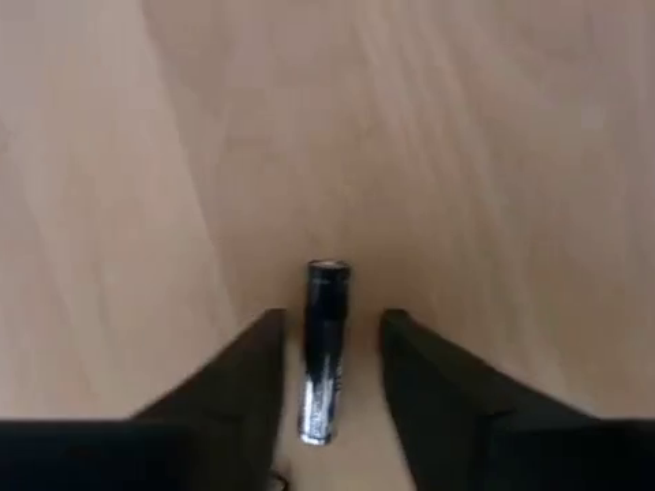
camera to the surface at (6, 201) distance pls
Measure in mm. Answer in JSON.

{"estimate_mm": 93}

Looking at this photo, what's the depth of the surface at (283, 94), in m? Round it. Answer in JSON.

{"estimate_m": 0.08}

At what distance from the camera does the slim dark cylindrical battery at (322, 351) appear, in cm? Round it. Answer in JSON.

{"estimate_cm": 9}

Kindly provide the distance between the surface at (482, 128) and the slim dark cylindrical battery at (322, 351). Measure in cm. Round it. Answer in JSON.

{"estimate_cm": 5}

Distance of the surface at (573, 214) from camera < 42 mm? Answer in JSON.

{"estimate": false}

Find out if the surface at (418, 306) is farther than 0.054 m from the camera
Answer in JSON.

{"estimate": true}

